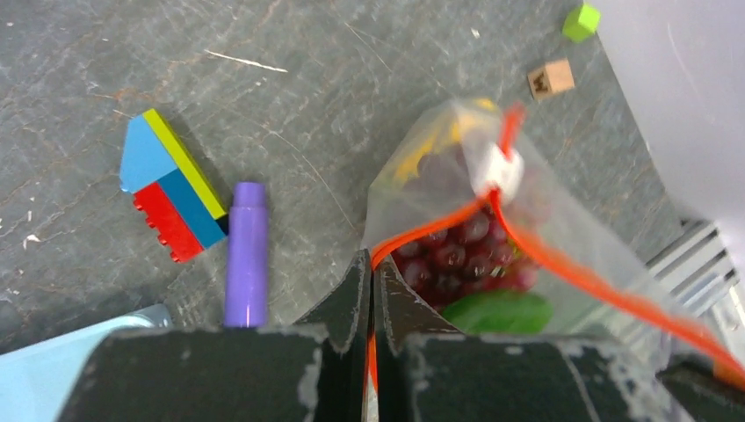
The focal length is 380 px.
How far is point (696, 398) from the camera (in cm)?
12.3
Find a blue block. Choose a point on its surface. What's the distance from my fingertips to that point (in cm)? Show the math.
Where the fingertips would meet: at (373, 259), depth ≈ 14.9 cm
Blue block: at (148, 163), depth ≈ 28.5 cm
Ahead = object depth − fingertip depth = 28.5 − 14.9 = 13.6 cm
Right of the fingertips ≈ -17.1 cm
Down from the fingertips ≈ -5.5 cm
Total distance = √(ahead² + right² + down²) = √(13.6² + (-17.1)² + (-5.5)²) = 22.5 cm
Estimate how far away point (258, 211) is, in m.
0.310
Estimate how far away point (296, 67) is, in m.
0.345
